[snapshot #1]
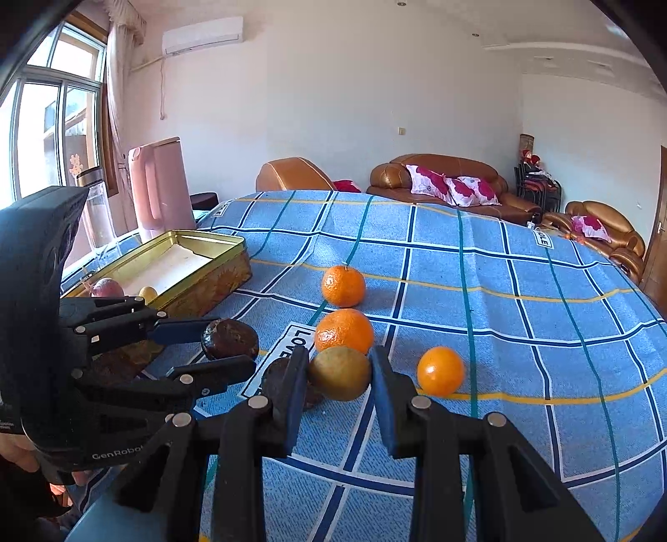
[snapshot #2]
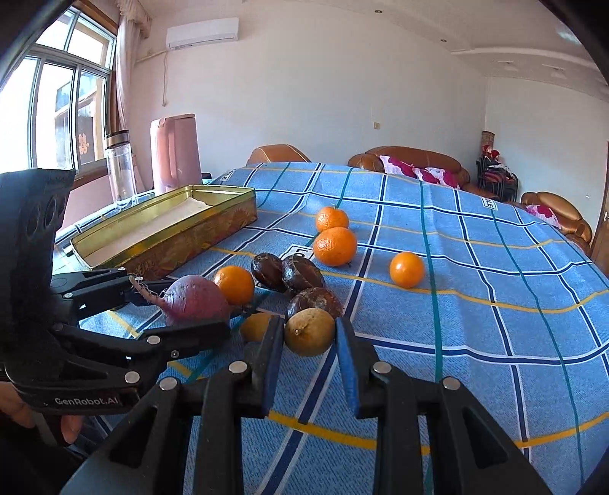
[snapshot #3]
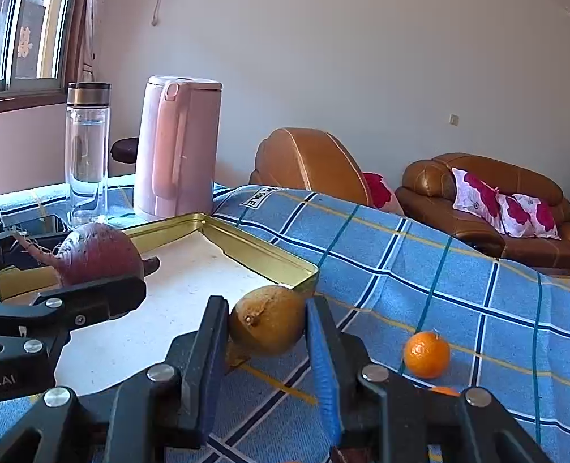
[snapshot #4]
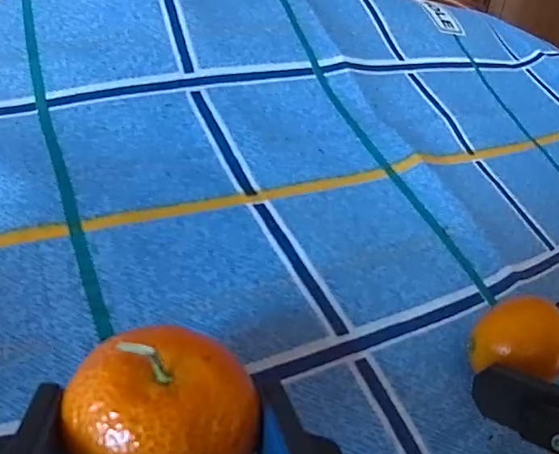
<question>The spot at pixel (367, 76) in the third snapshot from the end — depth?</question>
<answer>2150 millimetres.</answer>
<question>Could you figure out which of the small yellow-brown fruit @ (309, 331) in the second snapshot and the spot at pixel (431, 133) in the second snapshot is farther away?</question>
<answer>The spot at pixel (431, 133) in the second snapshot.</answer>
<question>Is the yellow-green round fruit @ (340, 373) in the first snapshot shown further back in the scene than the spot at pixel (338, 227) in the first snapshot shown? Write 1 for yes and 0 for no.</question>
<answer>0</answer>
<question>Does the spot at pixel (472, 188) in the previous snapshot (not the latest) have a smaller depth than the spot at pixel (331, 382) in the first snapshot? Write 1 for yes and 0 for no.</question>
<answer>0</answer>
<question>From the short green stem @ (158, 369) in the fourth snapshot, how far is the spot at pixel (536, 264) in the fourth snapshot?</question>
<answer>210 millimetres.</answer>
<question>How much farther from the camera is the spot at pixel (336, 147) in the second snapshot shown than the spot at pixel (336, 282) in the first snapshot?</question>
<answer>2300 millimetres.</answer>
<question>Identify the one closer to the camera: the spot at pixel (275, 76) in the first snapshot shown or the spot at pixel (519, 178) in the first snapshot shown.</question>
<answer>The spot at pixel (275, 76) in the first snapshot shown.</answer>
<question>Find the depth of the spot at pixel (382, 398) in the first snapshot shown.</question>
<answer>85 millimetres.</answer>
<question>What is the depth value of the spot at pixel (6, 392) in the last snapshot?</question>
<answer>121 millimetres.</answer>
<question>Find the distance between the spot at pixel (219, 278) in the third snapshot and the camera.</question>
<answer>393 millimetres.</answer>
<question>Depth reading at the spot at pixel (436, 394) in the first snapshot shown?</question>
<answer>163 millimetres.</answer>
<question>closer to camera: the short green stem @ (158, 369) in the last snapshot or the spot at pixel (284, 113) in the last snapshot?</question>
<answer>The short green stem @ (158, 369) in the last snapshot.</answer>
